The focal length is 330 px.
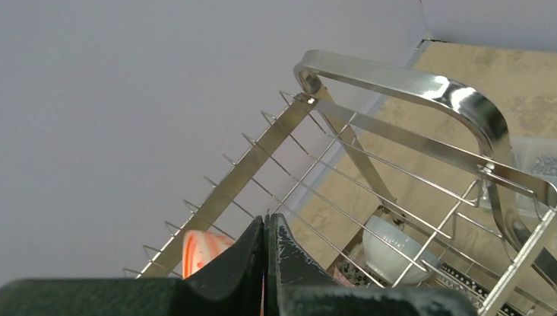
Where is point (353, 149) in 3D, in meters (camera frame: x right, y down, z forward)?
(0.100, -0.011, 0.431)

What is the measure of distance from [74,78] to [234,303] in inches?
19.23

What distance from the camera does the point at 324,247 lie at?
0.651m

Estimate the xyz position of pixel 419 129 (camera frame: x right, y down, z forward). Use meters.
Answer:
(0.300, -0.060, 0.685)

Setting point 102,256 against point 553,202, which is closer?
point 553,202

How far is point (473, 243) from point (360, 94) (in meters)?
0.405

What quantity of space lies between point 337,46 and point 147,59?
38.6 cm

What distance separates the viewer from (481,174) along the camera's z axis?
0.222 meters

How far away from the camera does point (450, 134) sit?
64.1 cm

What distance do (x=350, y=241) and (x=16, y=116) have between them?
55.4 cm

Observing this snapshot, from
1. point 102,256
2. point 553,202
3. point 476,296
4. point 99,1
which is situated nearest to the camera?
point 553,202

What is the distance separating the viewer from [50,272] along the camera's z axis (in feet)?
1.675

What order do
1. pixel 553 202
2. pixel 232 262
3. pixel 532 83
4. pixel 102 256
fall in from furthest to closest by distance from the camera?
pixel 532 83
pixel 102 256
pixel 553 202
pixel 232 262

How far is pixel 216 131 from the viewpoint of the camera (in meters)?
0.595

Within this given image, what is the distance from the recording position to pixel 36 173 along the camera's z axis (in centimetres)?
46.3

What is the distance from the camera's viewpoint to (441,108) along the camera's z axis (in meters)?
0.199

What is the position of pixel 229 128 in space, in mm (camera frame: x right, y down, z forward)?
(-91, -54, 607)

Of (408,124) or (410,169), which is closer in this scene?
(410,169)

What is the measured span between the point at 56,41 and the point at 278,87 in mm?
357

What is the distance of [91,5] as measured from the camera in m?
0.439

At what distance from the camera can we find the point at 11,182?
1.474ft

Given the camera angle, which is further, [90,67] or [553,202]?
[90,67]

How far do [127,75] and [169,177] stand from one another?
178 mm
